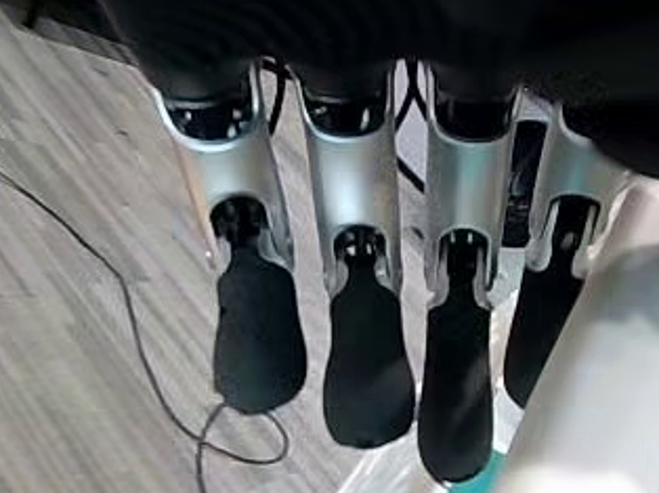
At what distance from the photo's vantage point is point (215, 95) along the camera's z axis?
107 mm

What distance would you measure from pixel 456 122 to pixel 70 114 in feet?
4.55

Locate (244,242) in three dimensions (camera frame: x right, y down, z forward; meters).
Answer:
(-0.015, 0.000, 0.124)

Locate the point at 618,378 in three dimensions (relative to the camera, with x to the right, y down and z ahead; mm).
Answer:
(38, 17, 81)

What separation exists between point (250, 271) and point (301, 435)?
3.236ft

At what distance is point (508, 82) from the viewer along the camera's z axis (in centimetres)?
8.5

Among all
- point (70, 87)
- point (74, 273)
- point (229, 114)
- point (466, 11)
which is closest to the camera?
point (466, 11)

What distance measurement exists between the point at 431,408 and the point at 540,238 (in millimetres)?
38

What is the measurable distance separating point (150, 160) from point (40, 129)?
204 millimetres

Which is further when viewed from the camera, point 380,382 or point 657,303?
point 380,382

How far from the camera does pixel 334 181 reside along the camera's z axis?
121 mm

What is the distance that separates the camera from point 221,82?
0.329ft

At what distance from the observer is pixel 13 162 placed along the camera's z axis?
1.17 meters

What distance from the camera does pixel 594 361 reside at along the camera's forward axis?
0.09 meters

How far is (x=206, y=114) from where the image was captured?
113mm

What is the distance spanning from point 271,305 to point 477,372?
0.04 meters

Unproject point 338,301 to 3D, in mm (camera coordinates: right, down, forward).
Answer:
(2, 11, 128)

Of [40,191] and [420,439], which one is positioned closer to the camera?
[420,439]

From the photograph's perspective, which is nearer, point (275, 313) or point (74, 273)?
point (275, 313)

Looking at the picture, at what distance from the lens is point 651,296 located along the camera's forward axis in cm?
9.4

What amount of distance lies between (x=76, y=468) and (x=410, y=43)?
2.762 feet

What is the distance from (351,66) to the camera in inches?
3.17

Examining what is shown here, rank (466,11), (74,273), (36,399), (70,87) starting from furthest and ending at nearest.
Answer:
(70,87)
(74,273)
(36,399)
(466,11)
